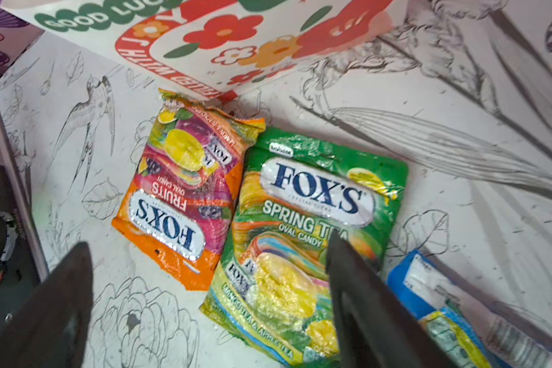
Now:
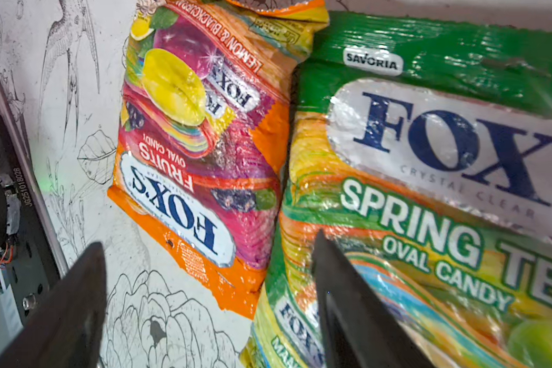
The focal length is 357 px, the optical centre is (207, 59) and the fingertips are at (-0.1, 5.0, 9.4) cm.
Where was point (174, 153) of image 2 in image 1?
[178, 187]
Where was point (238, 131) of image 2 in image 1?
[218, 174]
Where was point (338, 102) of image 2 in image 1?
[265, 166]
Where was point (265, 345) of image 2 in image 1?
[218, 291]
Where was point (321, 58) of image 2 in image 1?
[259, 146]
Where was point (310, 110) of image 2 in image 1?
[252, 170]
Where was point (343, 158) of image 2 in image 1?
[265, 191]
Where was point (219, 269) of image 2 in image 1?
[190, 262]
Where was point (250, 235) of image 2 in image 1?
[215, 232]
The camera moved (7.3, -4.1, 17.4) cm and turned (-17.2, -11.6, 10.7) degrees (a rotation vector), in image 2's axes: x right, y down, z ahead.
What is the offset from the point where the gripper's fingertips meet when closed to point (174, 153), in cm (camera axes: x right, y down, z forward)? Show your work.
In image 1: (178, 187)
Lens distortion: small
Corrected for the turn = (178, 187) rotated by (17.2, 11.6, -10.7) degrees = (264, 72)
Shift in x = 264 − 174 = 90 px
Pixels from centre = 264 − 207 = 57 px
Depth = (focal length × move right − pixels from centre × move ahead) ÷ shift = (357 × 7.3 − 57 × 17.4) ÷ 90 = (2606.1 − 991.8) ÷ 90 = 1614.3 ÷ 90 = 17.9 cm
Right of the camera ≈ -1.7 cm
Down from the camera ≈ 4.4 cm
From the fingertips = (right, down, depth) − fingertips = (-1.7, 4.4, 17.9) − (-0.1, 5.0, 9.4) = (-1.6, -0.6, 8.5) cm
Is that point where the fingertips would close? no
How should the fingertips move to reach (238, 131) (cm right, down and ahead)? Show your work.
In image 1: (218, 174)
Lens distortion: small, but non-square pixels can throw off triangulation
Estimated depth ≈ 15.8 cm
Right of the camera ≈ 1.3 cm
Down from the camera ≈ 3.0 cm
From the fingertips = (right, down, depth) − fingertips = (1.3, 3.0, 15.8) − (-0.1, 5.0, 9.4) = (1.4, -2.0, 6.4) cm
Is that point where the fingertips would close? no
